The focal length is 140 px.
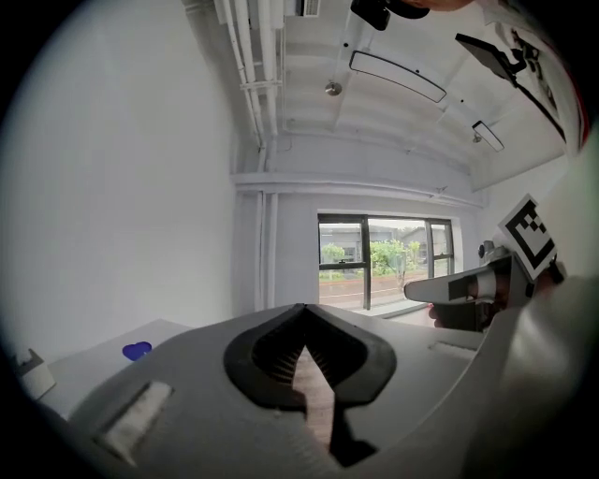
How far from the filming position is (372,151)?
6.890 feet

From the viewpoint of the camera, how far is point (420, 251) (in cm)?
238.8

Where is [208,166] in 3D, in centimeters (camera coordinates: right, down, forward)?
(-79.4, -61.5, 102.0)

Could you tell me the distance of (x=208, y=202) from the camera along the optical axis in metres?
1.077

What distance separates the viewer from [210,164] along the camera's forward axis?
3.429ft

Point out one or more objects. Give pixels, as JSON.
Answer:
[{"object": "lid", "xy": [137, 352]}]

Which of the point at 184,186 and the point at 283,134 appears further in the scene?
the point at 283,134

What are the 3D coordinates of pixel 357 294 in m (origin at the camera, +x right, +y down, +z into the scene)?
(0.936, 0.946, 2.148)

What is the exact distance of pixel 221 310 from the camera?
1.214 m

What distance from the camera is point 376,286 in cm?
220.2

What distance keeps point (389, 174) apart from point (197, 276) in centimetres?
291.4

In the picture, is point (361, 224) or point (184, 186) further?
point (361, 224)

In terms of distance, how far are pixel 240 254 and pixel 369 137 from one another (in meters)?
2.925

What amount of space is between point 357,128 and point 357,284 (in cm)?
269.6

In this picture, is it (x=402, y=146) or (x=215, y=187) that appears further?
(x=402, y=146)

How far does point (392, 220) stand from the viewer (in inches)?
93.37

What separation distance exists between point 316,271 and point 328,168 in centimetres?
149.6

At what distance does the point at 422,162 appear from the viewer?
223.8 centimetres
